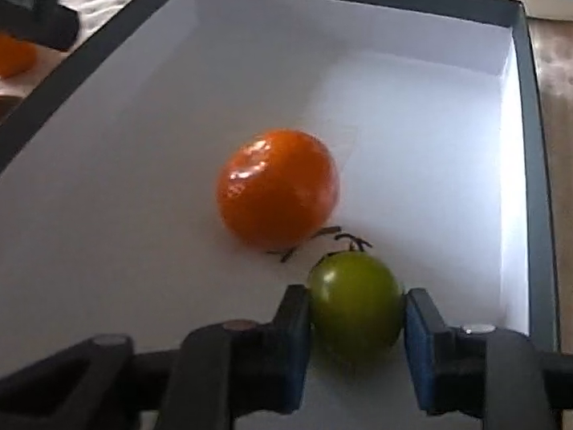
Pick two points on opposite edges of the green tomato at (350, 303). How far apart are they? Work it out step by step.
Physical span ≈ 2.7 cm
Endpoints: (320, 258), (384, 352)
Span in the image = √((384 − 320)² + (352 − 258)²) = 114 px
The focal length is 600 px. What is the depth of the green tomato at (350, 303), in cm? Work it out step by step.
Distance from the camera = focal length × physical span ÷ span in the image = 600 × 2.7 ÷ 114 = 14.2 cm
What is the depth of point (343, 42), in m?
0.301
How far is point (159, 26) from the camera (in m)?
0.285
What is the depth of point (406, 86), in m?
0.280
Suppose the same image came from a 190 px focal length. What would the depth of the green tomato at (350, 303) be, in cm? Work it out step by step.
Distance from the camera = focal length × physical span ÷ span in the image = 190 × 2.7 ÷ 114 = 4.5 cm
